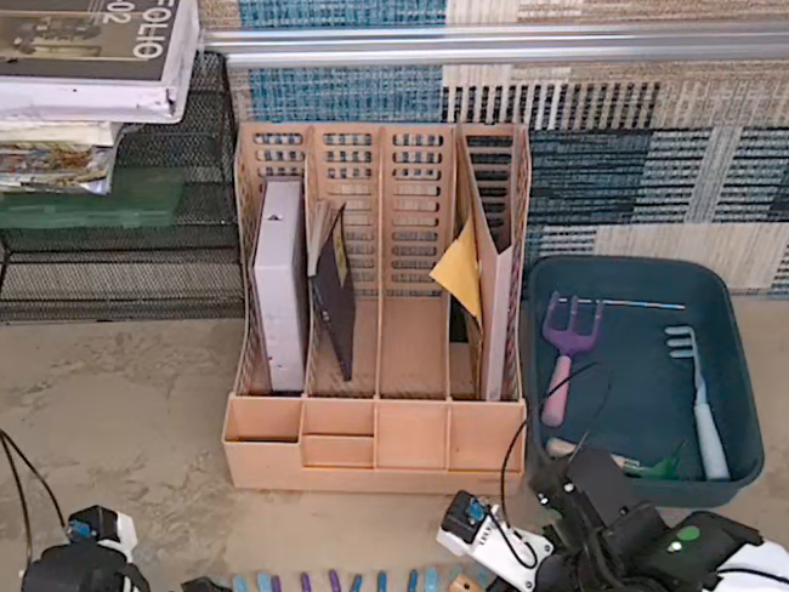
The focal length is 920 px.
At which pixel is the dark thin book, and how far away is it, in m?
(333, 275), 1.130 m
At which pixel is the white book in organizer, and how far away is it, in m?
(281, 263), 0.986 m
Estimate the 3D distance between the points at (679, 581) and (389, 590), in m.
0.43
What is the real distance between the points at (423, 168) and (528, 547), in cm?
54.7
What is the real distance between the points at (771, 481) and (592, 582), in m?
0.47
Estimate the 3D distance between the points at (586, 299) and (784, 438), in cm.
30.7
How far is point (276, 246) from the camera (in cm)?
100.5
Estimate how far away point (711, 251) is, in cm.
122.7
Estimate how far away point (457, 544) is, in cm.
77.0
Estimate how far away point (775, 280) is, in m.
1.26
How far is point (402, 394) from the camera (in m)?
1.14
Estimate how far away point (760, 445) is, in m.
1.01
